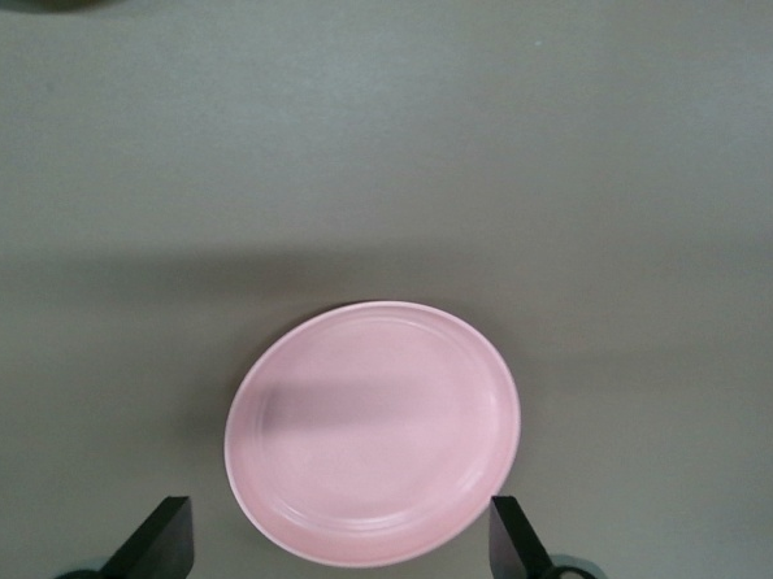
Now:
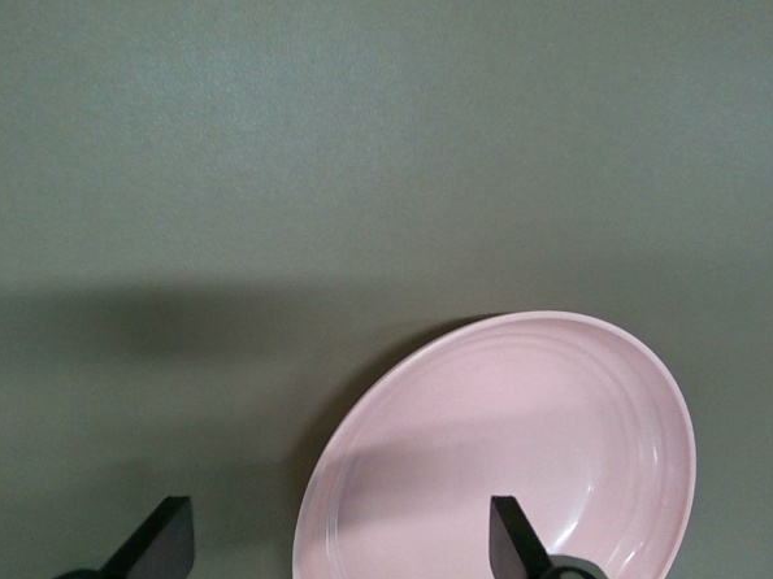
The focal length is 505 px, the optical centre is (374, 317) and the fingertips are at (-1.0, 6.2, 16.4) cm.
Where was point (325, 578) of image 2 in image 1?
[253, 466]
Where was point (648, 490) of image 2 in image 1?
[490, 428]
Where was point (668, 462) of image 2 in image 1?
[501, 409]
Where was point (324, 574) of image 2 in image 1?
[252, 463]
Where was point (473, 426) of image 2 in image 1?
[358, 376]
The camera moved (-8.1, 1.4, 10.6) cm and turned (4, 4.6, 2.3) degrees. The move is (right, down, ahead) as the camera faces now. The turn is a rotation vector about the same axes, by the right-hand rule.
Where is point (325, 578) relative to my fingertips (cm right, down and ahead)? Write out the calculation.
Same point in image 1: (253, 466)
Lens distortion: small
With the camera's turn undone = (253, 466) rotated by (-4, -4.6, -2.3) degrees = (213, 515)
Shift in x = 213 - 325 = -112 px
Pixels from centre = 213 - 374 = -161 px
Depth = (focal length · move right - pixels from centre · move ahead) / shift = (505 · (-8.1) - (-161) · 10.6) / (-112) = (-4090.5 - (-1706.6)) / (-112) = -2383.9 / (-112) = 21.3 cm
Right of the camera ≈ -2.1 cm
Down from the camera ≈ 11.2 cm
From the fingertips = (right, down, depth) - fingertips = (-2.1, 11.2, 21.3) - (-1.0, 6.2, 16.4) = (-1.1, 5.0, 4.9) cm
Would closing now pinch that exact spot? no
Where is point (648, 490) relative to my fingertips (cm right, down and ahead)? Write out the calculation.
Same point in image 1: (490, 428)
Lens distortion: small
With the camera's turn undone = (490, 428) rotated by (-4, -4.6, -2.3) degrees = (455, 460)
Shift in x = 455 - 648 = -193 px
Pixels from centre = 455 - 374 = 81 px
Depth = (focal length · move right - pixels from centre · move ahead) / shift = (505 · (-8.1) - 81 · 10.6) / (-193) = (-4090.5 - 858.6) / (-193) = -4949.1 / (-193) = 25.6 cm
Right of the camera ≈ 14.1 cm
Down from the camera ≈ 8.9 cm
From the fingertips = (right, down, depth) - fingertips = (14.1, 8.9, 25.6) - (-1.0, 6.2, 16.4) = (15.1, 2.7, 9.2) cm
Would closing now pinch that exact spot? no
